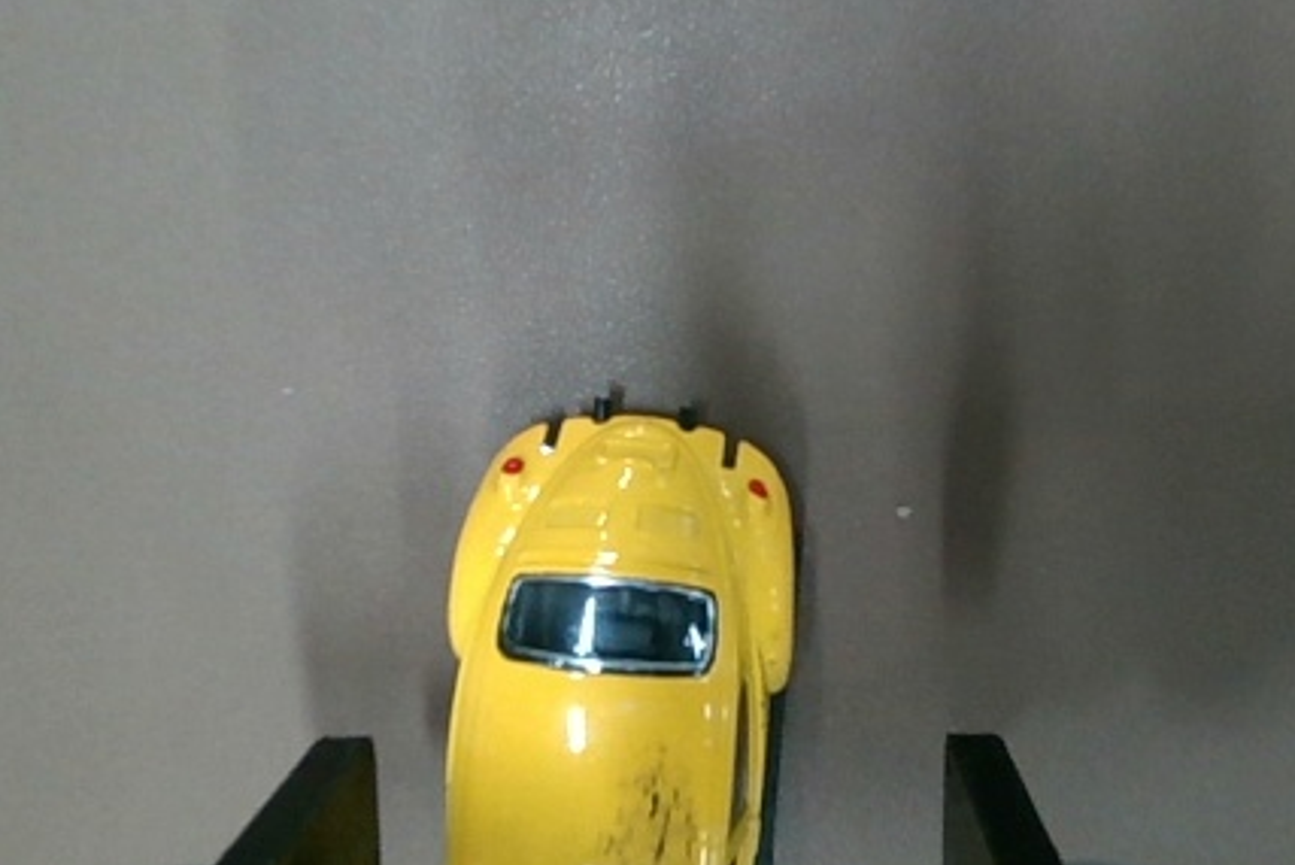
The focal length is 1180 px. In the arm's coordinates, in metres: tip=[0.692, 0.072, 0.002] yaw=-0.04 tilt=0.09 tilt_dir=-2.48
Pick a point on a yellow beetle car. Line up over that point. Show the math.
Yellow beetle car: pixel (623, 732)
Spot straight below the gripper: (660, 779)
Gap right in the image ≈ -0.001 m
Gap up in the image ≈ 0.021 m
Image right, in the arm's axes = (cos(yaw), sin(yaw)) = (cos(-0.04), sin(-0.04)) = (0.999, -0.040)
Image up, in the arm's axes = (-sin(yaw), cos(yaw)) = (0.040, 0.999)
Move = gap right · image right + gap up · image up = -0.001 · (0.999, -0.040) + 0.021 · (0.040, 0.999) = (0.000, 0.021) m
Goal = tip + move = (0.692, 0.072) + (0.000, 0.021) = (0.692, 0.093) m
Length of the move = √(0.000² + 0.021²) = 0.021 m
Already lined up (within 0.02 m)? 0.021 ≥ 0.02, so no
